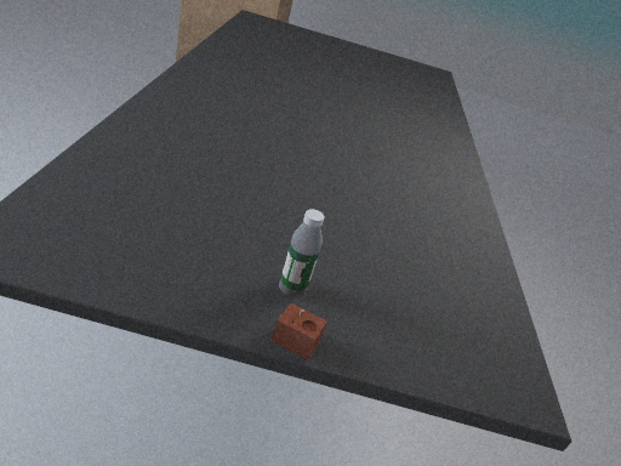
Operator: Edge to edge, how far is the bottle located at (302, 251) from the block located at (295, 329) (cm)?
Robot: 6.4
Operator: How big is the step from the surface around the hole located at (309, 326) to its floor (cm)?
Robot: 0.5
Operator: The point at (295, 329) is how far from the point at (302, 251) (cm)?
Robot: 12.9
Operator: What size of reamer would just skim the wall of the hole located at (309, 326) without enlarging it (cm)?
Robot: 2.3
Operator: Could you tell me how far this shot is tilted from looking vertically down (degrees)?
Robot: 56
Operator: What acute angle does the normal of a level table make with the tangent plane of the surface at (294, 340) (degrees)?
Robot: 0
